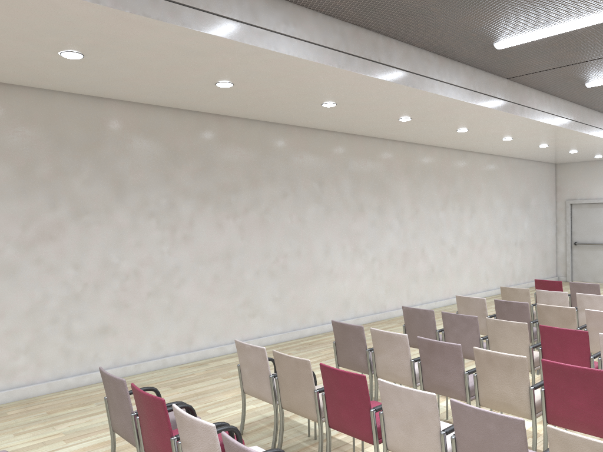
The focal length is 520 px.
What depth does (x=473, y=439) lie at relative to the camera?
300cm

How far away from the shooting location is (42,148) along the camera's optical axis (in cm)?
601

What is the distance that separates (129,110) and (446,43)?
401 centimetres

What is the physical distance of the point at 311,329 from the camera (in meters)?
8.78

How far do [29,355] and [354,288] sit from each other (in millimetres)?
5477

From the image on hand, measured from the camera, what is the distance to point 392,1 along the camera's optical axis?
4.92m

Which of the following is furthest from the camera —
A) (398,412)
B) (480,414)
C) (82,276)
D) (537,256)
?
(537,256)

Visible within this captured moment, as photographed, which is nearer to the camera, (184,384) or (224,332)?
(184,384)

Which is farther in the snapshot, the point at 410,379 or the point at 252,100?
the point at 252,100

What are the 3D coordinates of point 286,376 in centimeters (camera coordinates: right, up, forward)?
(-12, -121, 421)

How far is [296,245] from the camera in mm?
8642

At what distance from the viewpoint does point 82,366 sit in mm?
6313

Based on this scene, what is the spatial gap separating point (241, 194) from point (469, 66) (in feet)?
12.1

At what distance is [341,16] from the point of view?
5.27m

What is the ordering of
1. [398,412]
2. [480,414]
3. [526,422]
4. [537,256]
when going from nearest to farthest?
[480,414] < [398,412] < [526,422] < [537,256]

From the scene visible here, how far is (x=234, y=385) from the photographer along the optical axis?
20.3 feet

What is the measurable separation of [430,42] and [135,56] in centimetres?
334

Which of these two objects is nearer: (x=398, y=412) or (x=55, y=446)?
(x=398, y=412)

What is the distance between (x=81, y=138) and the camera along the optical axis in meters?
6.31

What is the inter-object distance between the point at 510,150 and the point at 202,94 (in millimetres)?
8543

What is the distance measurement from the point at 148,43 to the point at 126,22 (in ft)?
1.55

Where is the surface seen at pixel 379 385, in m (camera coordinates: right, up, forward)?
(0.52, -1.06, 3.49)

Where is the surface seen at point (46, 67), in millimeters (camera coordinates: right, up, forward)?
(-2518, 1570, 5151)
